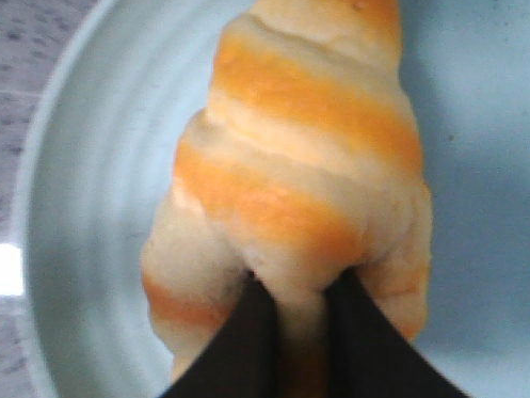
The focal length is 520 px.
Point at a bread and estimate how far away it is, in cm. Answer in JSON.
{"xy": [301, 132], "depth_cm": 10.7}
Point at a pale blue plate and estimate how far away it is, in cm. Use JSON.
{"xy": [89, 187], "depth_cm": 14.0}
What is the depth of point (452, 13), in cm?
14.9
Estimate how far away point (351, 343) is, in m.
0.081
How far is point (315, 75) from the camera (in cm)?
11.3
